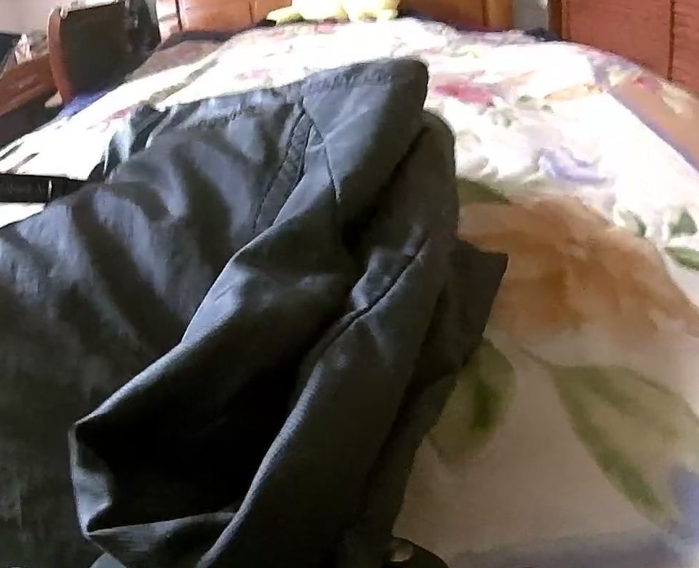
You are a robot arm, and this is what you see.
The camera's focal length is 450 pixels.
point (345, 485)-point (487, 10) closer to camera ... point (345, 485)
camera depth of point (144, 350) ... 11.7 centimeters
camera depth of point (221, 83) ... 93.3 centimeters
